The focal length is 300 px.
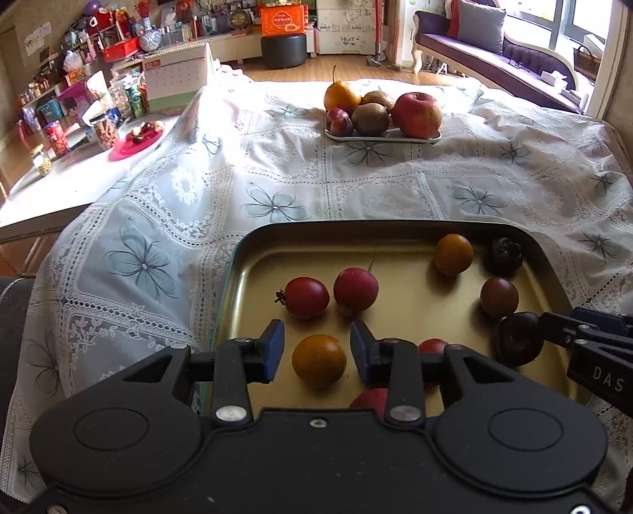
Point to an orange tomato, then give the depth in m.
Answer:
(319, 360), 0.195 m

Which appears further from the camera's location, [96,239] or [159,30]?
[159,30]

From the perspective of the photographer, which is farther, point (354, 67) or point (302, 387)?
point (354, 67)

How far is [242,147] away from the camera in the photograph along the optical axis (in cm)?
44.0

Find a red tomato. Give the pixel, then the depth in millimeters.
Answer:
(307, 297), 236 millimeters

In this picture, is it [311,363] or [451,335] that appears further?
[451,335]

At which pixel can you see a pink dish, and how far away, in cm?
[133,147], 72.6 cm

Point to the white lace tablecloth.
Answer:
(277, 178)

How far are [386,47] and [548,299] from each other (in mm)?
2858

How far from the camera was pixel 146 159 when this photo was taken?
1.235 ft

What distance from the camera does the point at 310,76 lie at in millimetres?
1970

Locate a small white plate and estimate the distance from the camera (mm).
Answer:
[380,137], 441 mm

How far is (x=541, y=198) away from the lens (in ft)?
1.146

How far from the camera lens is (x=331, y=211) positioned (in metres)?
0.361

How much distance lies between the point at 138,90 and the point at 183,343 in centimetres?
112.5

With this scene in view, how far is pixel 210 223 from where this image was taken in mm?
325

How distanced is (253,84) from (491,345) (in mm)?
713

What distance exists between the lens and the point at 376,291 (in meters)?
0.240

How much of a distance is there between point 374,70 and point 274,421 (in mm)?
2640

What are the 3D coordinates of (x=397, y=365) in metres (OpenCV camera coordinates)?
(0.024, 0.033, 0.084)

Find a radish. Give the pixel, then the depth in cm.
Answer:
(355, 290), 23.3 cm

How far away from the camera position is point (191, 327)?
0.238 m

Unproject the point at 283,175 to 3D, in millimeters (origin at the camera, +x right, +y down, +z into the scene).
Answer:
(-52, -118, 412)
